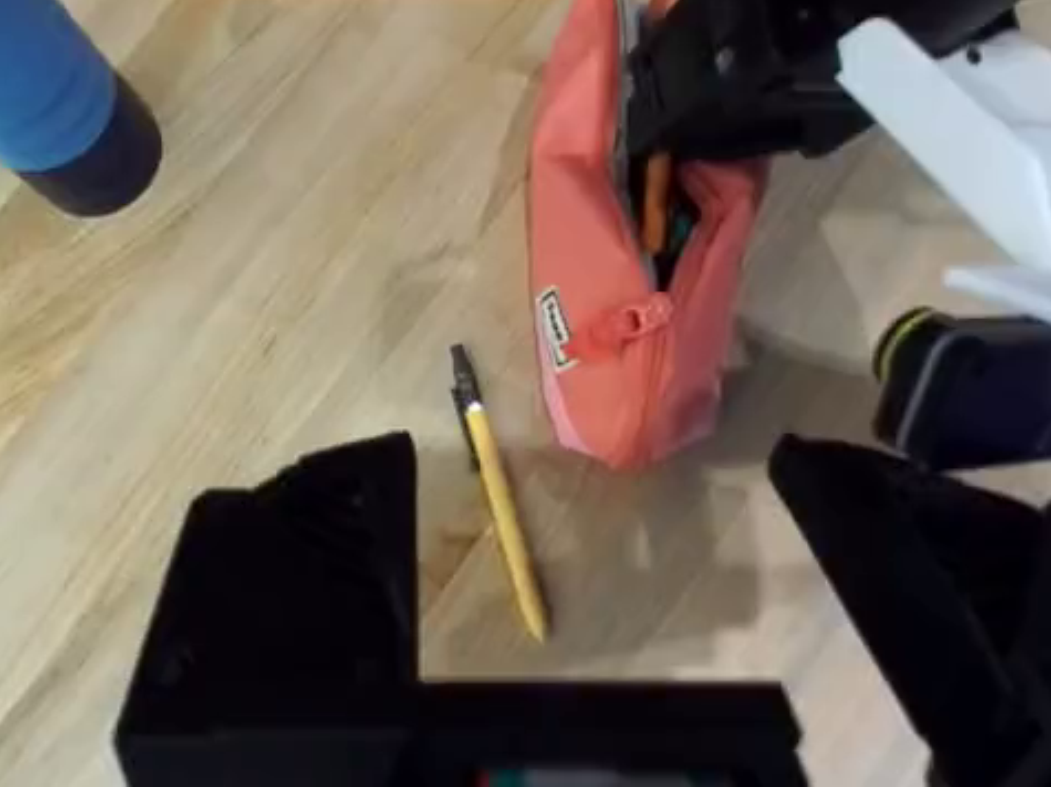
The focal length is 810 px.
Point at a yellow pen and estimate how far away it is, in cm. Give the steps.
Pixel: (465, 376)
Edge pixels: (452, 348), (541, 640)
Size in pixels = √((541 − 452)² + (640 − 348)²) = 305 px
True size ≈ 14.7 cm
Distance from the camera = focal length × true size ÷ size in pixels = 810 × 14.7 ÷ 305 = 39.0 cm
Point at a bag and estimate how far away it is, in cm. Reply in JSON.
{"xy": [631, 330], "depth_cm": 31.7}
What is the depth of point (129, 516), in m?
0.41
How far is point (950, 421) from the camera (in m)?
0.17
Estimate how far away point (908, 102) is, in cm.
22.4
